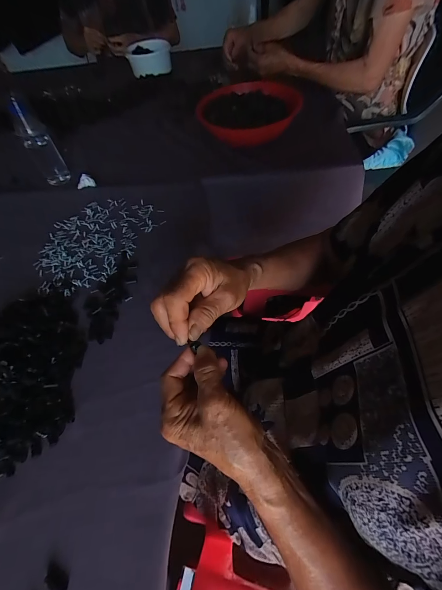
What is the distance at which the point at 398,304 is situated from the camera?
0.714 ft

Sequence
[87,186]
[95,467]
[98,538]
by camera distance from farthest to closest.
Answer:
[87,186], [95,467], [98,538]

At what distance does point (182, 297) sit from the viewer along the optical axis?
0.234m

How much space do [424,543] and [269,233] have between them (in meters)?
0.622

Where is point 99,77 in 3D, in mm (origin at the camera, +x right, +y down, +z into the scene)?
(-455, -816, 1033)

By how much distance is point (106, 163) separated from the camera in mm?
855

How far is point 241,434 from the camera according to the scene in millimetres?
205

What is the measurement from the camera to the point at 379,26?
1.944ft

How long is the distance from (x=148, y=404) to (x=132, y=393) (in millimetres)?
28

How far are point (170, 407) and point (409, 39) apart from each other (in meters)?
0.939

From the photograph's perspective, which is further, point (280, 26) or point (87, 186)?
point (280, 26)

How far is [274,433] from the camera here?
329mm

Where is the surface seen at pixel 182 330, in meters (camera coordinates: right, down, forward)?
(-0.034, 0.031, 0.239)

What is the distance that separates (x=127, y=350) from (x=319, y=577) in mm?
323

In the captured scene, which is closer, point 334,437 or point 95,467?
point 334,437

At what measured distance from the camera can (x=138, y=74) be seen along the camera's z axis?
3.309ft

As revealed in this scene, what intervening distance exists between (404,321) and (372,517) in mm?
144

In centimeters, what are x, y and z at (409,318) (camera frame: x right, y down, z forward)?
(14.0, 1.8, 20.4)

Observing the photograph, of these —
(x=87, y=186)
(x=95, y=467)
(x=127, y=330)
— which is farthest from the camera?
(x=87, y=186)

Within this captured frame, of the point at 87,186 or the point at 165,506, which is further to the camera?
the point at 87,186

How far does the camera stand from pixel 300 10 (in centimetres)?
81.9

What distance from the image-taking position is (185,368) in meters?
0.249

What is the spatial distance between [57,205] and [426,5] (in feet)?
3.026
